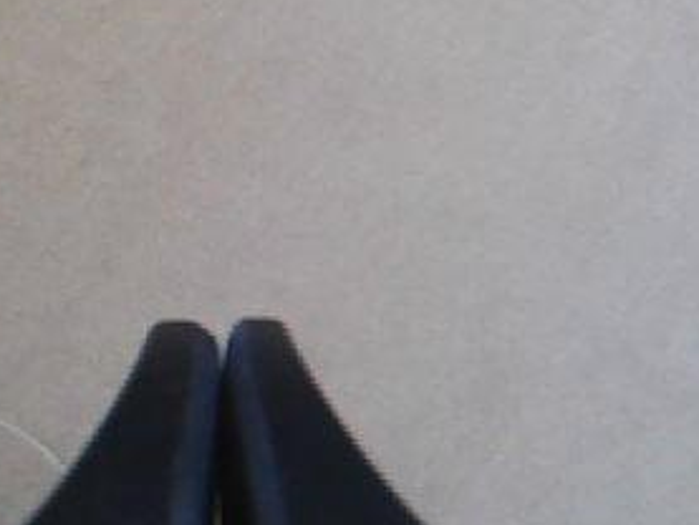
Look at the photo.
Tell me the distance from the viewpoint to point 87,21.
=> 0.290m
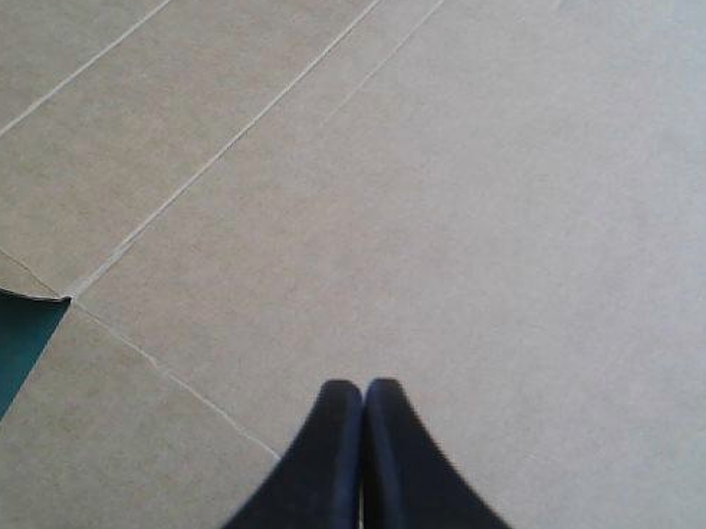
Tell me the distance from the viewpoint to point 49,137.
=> 0.329m
